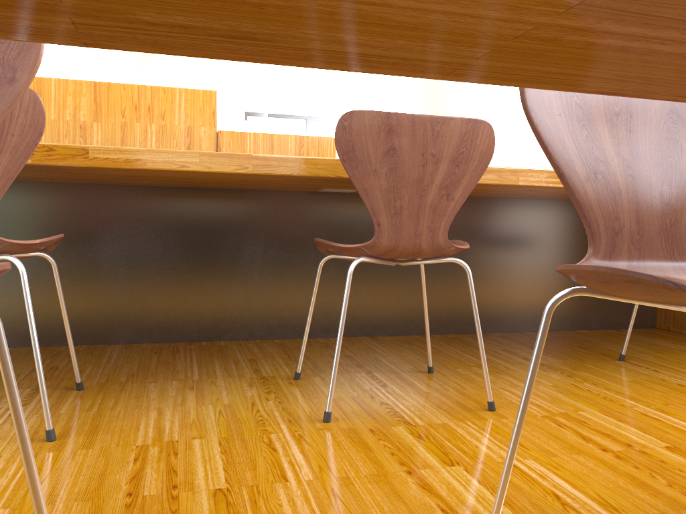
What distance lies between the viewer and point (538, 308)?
2.51 metres

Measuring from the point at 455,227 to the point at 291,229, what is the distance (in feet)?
2.19

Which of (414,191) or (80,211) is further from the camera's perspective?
(80,211)

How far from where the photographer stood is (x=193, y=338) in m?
2.15

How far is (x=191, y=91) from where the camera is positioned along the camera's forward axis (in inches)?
91.2

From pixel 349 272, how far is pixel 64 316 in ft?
2.39

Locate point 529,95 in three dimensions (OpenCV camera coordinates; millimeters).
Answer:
(249, -216, 793)

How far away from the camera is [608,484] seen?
3.39 ft

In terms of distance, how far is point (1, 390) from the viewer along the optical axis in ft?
4.93

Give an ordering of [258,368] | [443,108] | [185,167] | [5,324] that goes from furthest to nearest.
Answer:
[443,108] → [5,324] → [258,368] → [185,167]

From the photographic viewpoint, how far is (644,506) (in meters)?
0.95

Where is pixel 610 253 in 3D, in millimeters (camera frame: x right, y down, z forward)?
(368, -5, 816)

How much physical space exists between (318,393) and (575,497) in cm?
72

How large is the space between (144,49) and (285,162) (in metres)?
1.07

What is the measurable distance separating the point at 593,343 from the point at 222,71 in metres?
5.54

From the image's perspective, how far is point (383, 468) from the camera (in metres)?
1.08

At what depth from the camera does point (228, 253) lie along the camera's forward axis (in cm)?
216

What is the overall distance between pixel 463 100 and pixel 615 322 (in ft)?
3.94

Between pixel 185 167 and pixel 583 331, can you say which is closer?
pixel 185 167

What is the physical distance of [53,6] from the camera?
319 millimetres

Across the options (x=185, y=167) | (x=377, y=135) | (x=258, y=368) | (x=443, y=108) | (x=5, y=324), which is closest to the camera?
(x=377, y=135)

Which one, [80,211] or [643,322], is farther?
[643,322]

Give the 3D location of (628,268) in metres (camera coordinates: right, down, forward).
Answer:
(0.39, 0.02, 0.81)
